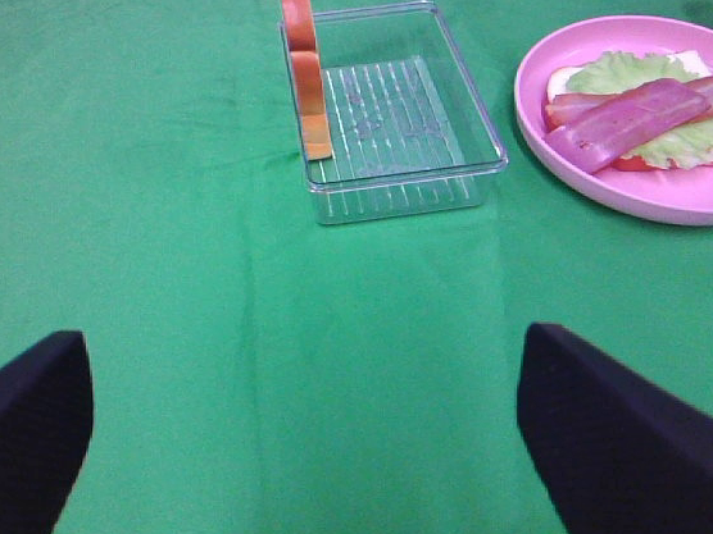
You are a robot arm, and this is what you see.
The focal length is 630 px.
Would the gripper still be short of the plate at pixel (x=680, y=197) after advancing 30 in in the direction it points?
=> No.
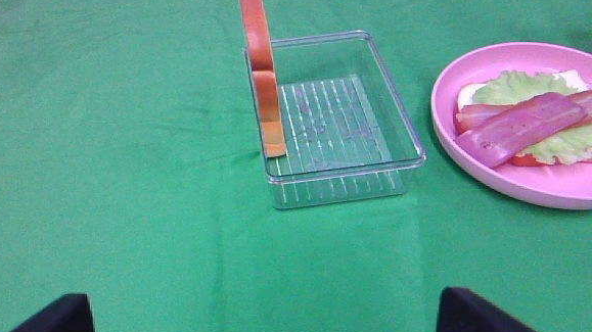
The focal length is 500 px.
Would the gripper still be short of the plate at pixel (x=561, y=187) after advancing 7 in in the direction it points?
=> Yes.
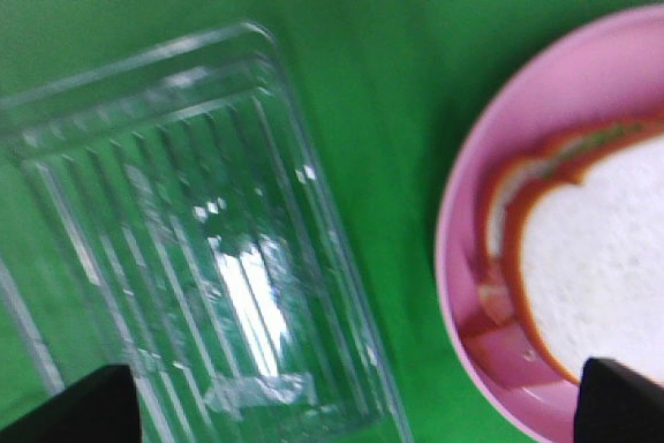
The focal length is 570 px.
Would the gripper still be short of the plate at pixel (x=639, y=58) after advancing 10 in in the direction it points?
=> No.
